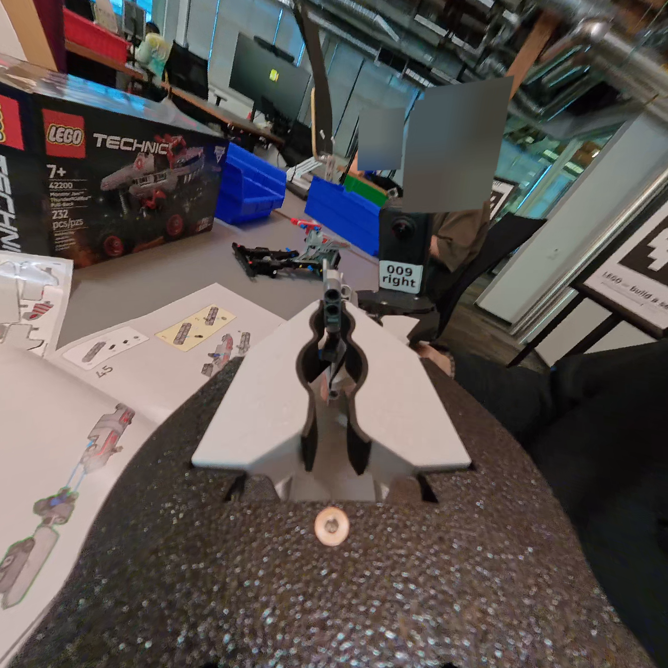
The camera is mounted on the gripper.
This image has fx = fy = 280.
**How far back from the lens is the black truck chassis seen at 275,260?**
43.3 cm

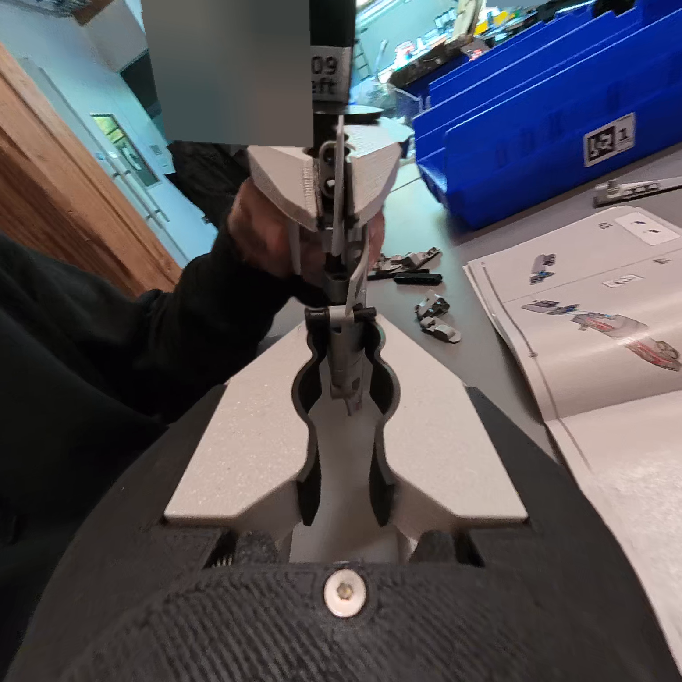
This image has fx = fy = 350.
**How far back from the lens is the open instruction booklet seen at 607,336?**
16.9 cm

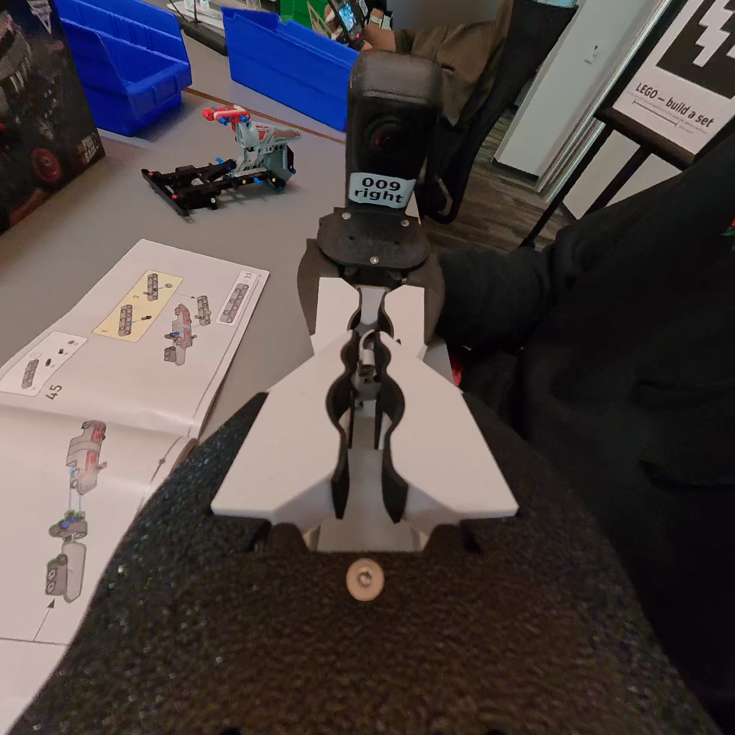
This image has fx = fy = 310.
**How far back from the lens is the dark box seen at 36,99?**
27.7 cm

